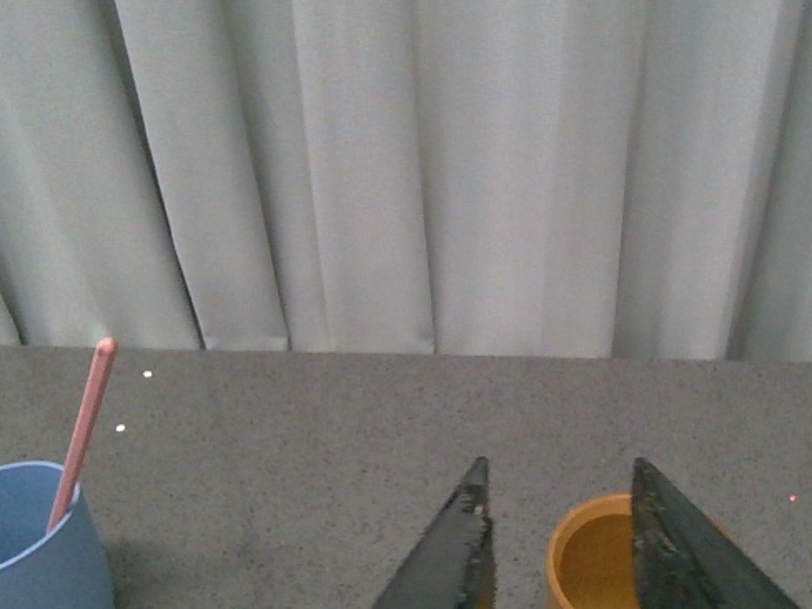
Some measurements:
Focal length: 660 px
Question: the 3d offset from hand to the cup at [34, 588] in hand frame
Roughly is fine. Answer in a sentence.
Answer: I'd say 227 mm to the left, 195 mm down and 132 mm forward.

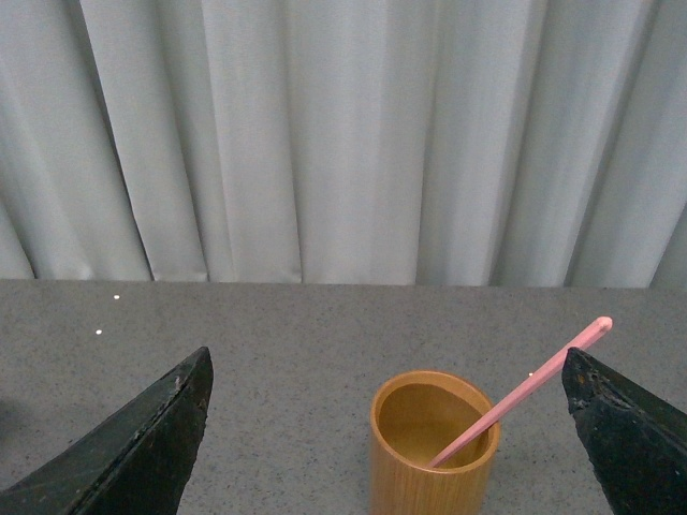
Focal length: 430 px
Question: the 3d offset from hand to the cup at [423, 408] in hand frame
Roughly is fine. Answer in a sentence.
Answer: I'd say 51 mm to the right, 184 mm down and 146 mm forward.

